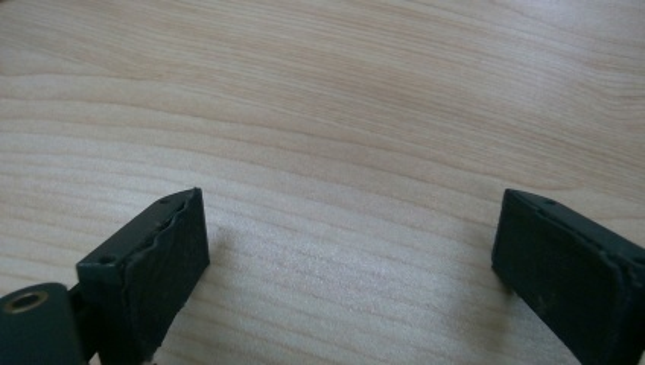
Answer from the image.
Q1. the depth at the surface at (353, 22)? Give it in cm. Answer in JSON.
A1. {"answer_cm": 15.0}

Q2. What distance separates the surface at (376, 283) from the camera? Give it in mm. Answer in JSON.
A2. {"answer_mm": 95}

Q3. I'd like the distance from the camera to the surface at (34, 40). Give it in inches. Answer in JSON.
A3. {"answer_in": 5.7}

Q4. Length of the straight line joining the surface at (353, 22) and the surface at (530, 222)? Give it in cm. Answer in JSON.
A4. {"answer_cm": 11.7}

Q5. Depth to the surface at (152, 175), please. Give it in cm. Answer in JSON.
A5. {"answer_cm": 11.2}

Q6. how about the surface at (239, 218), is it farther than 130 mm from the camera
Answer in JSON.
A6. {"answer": false}

